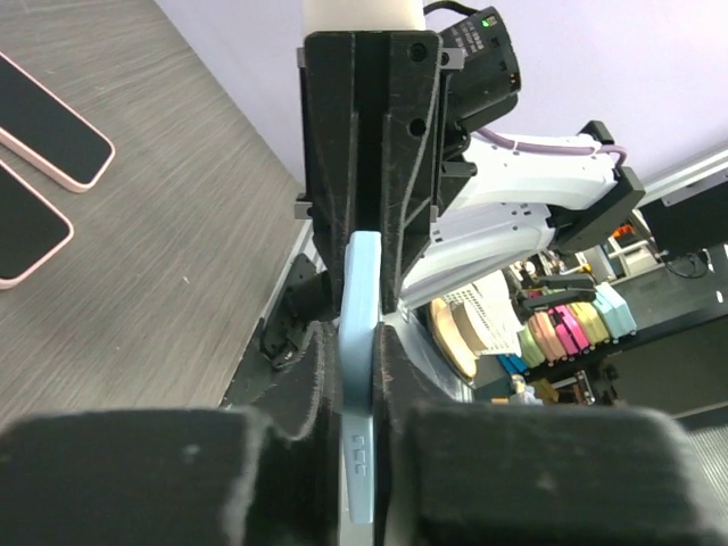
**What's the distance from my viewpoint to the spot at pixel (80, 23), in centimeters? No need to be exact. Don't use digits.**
forty-eight centimetres

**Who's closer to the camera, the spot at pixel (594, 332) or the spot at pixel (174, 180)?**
the spot at pixel (174, 180)

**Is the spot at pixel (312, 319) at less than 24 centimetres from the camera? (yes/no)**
no

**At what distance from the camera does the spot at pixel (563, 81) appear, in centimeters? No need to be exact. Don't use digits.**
sixty-seven centimetres

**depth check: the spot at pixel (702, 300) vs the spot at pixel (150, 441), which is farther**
the spot at pixel (702, 300)

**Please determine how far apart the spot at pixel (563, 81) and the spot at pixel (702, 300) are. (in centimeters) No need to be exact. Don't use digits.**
four hundred forty-three centimetres

